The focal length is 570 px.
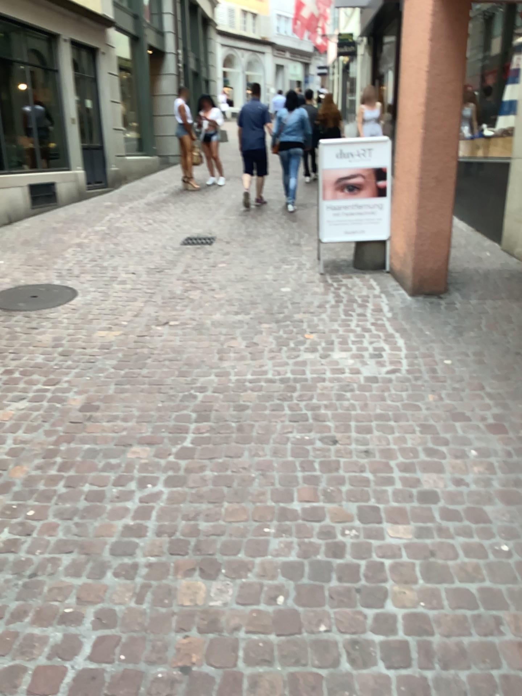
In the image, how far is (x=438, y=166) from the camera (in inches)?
169

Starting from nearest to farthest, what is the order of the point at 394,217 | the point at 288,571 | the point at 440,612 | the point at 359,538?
the point at 440,612
the point at 288,571
the point at 359,538
the point at 394,217

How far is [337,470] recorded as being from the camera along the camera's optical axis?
2.53m

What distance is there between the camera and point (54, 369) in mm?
3574

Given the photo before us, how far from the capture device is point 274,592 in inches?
75.6

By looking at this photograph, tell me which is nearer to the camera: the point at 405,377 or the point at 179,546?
the point at 179,546

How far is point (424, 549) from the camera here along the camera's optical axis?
2076mm

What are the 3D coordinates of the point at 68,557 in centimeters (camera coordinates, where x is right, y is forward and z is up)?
(-70, 210, -80)

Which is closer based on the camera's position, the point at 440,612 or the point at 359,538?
the point at 440,612

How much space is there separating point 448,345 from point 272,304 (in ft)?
4.75

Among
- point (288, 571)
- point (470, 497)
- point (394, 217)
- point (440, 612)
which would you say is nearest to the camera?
point (440, 612)

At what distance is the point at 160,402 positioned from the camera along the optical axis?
10.3ft

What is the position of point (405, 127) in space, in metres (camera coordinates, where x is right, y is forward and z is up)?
(1.12, 4.41, 1.64)

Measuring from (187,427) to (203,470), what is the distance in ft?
1.26

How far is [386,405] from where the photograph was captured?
3018 millimetres

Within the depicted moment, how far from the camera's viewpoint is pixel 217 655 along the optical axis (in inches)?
67.1

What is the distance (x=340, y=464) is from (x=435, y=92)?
3.00 metres

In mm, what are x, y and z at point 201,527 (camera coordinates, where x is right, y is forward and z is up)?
(-229, 2234, -731)

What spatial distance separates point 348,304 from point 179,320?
130cm

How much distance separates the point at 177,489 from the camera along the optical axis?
2.45 metres

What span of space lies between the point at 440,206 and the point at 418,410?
81.9 inches

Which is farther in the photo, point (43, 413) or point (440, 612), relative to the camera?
point (43, 413)

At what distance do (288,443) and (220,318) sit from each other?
1.75 meters
